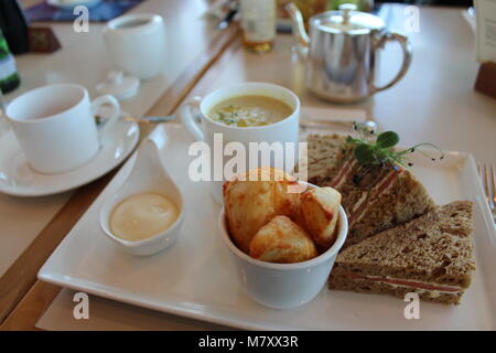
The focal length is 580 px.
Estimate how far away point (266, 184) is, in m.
0.42
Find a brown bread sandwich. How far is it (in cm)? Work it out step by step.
Pixel: (413, 257)
Edges: (330, 280), (472, 242)
Apparent span = sqrt((472 - 330)^2 + (280 - 242)^2) = 147 px
Physical span: about 11.4 cm
Depth = focal length * physical span / apparent span = 580 * 11.4 / 147 = 45.0 cm
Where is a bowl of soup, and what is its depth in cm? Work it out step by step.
Pixel: (245, 126)
Edges: (186, 128), (299, 124)
Apparent span = sqrt((299 - 186)^2 + (128 - 124)^2) = 113 px
Physical span: about 10.2 cm
Depth = focal length * physical span / apparent span = 580 * 10.2 / 113 = 52.4 cm
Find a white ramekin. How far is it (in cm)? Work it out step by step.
Pixel: (283, 275)
Edges: (238, 275), (332, 267)
Apparent span = sqrt((332 - 238)^2 + (275 - 267)^2) = 94 px
Physical span: about 6.7 cm
Depth = focal length * physical span / apparent span = 580 * 6.7 / 94 = 41.3 cm
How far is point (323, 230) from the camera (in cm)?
40.4
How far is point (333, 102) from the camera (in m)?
0.71
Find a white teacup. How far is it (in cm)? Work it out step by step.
Pixel: (243, 132)
Edges: (186, 127), (299, 120)
Apparent span = sqrt((299 - 186)^2 + (127 - 120)^2) = 113 px
Physical span: about 9.8 cm
Depth = focal length * physical span / apparent span = 580 * 9.8 / 113 = 50.3 cm
